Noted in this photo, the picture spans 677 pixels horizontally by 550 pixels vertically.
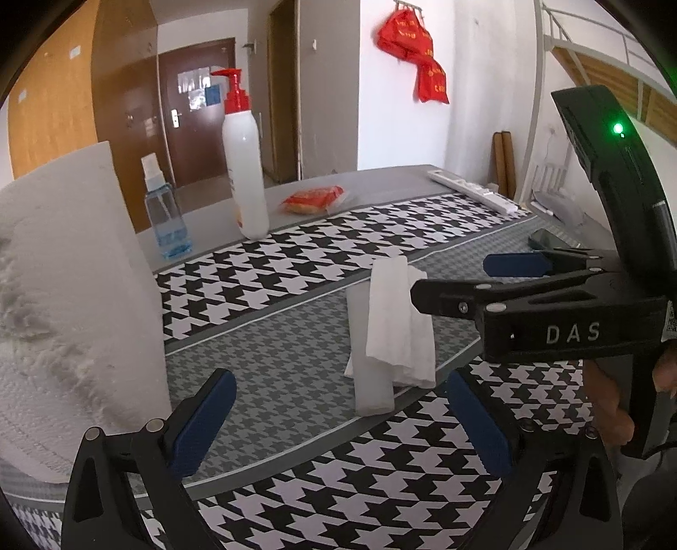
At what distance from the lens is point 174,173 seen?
272.0cm

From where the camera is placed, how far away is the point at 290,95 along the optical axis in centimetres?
199.0

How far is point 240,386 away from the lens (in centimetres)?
15.4

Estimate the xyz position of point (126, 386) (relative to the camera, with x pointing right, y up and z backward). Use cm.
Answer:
(-10.4, -4.5, -8.9)

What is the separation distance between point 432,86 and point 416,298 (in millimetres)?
1538

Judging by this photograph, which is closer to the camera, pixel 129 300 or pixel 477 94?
pixel 129 300

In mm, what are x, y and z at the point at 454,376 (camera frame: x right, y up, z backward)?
(48, -34, -99)

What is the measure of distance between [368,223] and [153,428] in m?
0.304

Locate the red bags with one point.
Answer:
(417,55)

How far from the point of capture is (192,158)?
108.04 inches

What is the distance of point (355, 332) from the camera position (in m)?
0.178

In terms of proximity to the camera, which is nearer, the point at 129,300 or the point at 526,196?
the point at 129,300

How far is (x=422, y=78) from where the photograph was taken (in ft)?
3.355

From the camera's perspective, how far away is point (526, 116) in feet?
4.681

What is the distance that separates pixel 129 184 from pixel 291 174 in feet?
5.725

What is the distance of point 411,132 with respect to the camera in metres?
1.285

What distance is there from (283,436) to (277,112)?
2.774 metres
